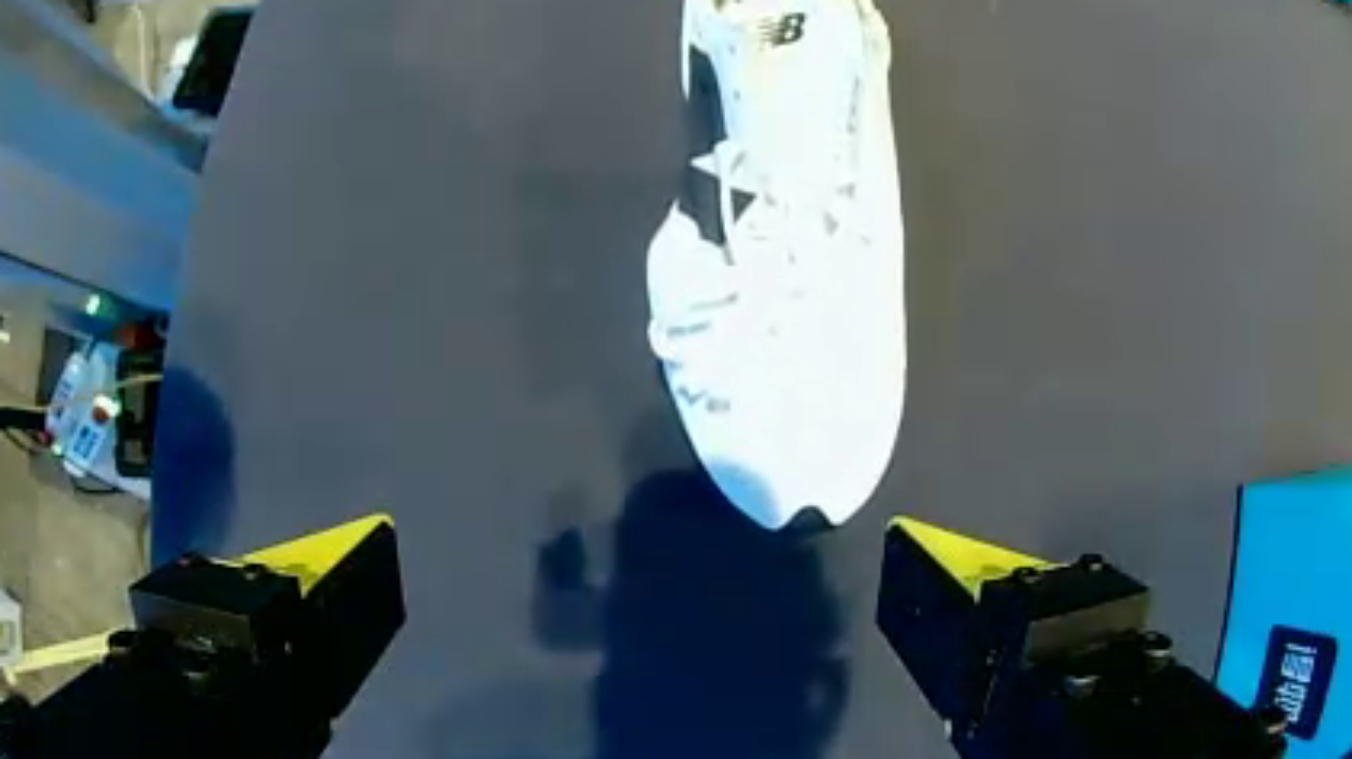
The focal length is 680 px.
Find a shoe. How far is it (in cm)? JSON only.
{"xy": [780, 235], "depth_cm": 24.0}
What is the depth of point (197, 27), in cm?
141.5
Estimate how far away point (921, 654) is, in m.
0.086
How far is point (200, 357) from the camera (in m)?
0.340
